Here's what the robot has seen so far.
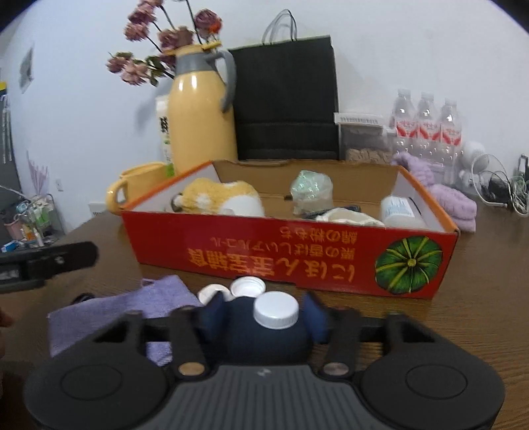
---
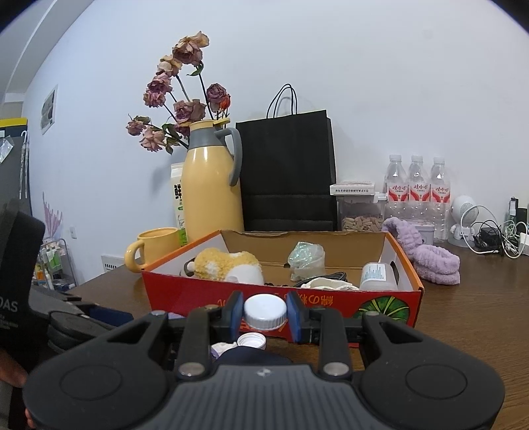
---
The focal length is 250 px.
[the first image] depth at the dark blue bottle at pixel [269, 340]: 10.6 cm
